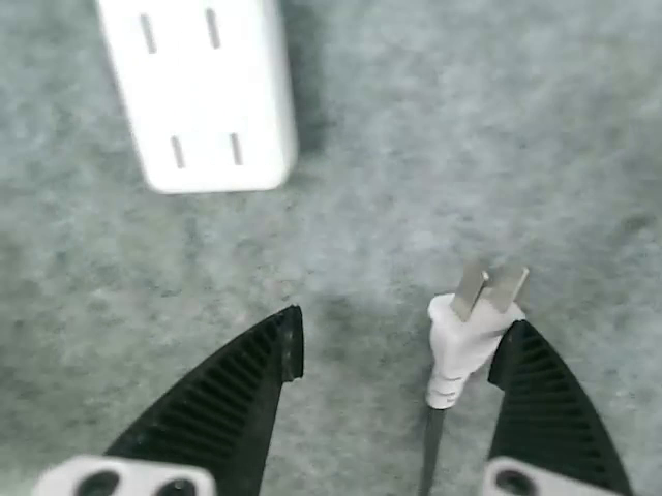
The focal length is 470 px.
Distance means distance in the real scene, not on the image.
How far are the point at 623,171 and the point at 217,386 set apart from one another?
0.102m

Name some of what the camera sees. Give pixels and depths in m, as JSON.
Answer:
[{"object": "white two-prong plug", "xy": [467, 330], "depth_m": 0.124}, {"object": "white outlet socket", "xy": [197, 87], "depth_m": 0.088}]

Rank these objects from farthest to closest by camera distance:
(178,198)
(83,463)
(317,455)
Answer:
(317,455), (178,198), (83,463)

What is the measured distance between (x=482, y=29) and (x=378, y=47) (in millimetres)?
22

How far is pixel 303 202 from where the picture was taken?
0.117m

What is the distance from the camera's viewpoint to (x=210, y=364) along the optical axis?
0.100m

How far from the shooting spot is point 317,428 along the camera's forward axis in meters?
0.152

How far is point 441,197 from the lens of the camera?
0.374 feet

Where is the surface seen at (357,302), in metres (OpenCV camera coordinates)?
(0.005, 0.015, 0.130)

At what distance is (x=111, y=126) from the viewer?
0.112 m

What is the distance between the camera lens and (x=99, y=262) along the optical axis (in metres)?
0.130

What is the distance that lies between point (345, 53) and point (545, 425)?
8.5 centimetres

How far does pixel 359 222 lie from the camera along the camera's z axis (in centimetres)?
11.9

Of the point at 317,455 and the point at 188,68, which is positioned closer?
the point at 188,68

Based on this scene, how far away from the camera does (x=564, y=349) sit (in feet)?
0.433

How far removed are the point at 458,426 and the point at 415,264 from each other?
0.199 feet

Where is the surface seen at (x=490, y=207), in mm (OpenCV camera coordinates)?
(37, -10, 114)

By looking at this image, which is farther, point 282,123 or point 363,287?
point 363,287
